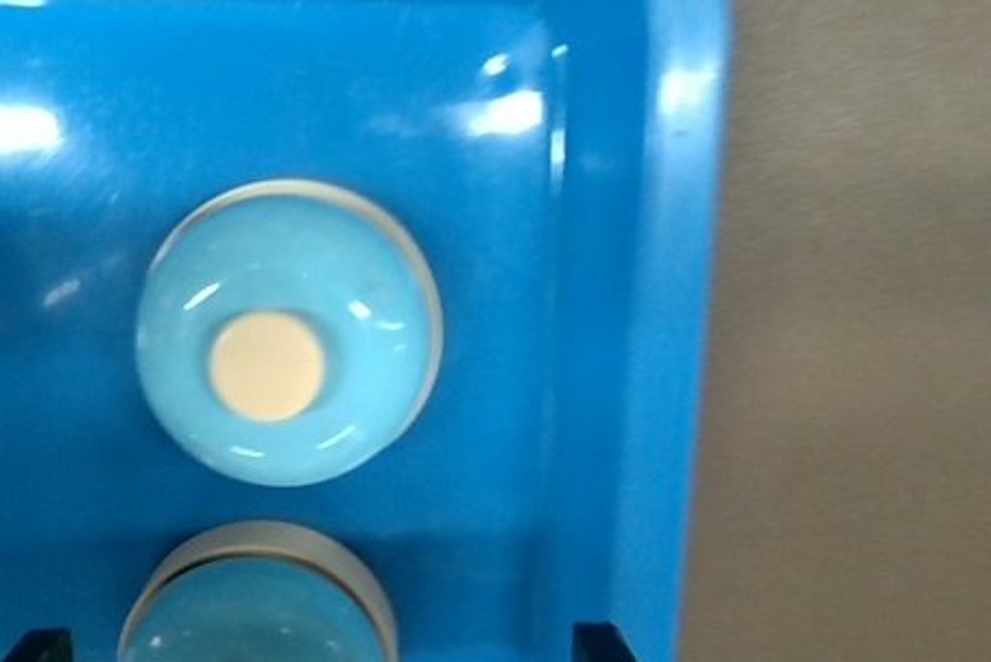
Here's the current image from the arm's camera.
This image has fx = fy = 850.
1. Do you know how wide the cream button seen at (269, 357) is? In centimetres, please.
2.0
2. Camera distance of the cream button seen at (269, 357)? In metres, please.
0.149
